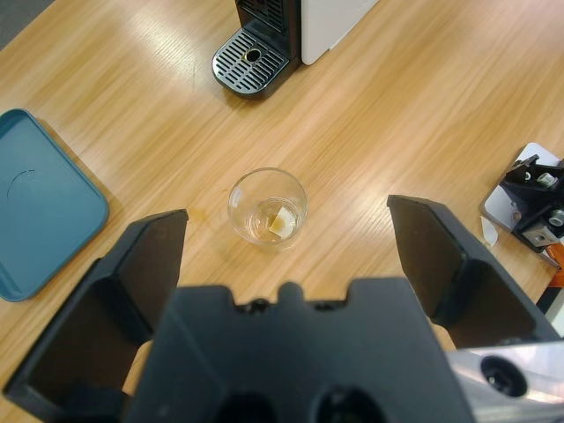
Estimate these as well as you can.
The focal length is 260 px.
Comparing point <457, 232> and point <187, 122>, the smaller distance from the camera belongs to point <457, 232>.
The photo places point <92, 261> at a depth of 32 cm.
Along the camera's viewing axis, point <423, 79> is 34 cm out.
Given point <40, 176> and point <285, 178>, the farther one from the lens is point <40, 176>.
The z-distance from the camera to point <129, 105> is 36 cm.
